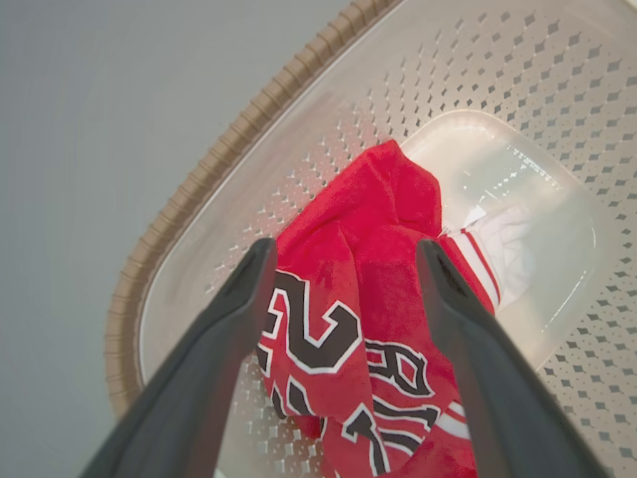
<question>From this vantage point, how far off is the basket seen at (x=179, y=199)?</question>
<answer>Estimated at 14 centimetres.</answer>
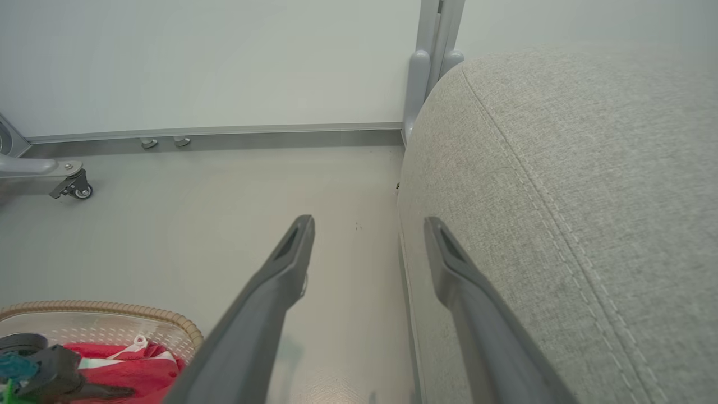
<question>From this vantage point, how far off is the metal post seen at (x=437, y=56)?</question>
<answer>Estimated at 51 centimetres.</answer>
